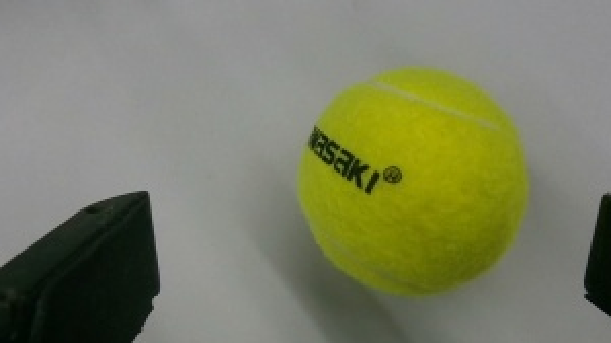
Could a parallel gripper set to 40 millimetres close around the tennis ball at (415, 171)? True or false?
false
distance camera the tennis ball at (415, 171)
~103 millimetres
